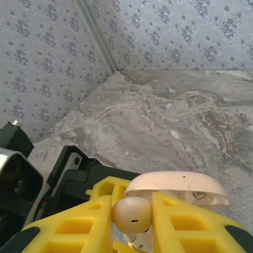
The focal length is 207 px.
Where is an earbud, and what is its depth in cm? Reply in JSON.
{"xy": [132, 213], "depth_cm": 8.0}
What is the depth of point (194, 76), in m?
0.585
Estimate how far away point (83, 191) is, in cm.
13.0
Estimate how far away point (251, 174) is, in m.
0.314
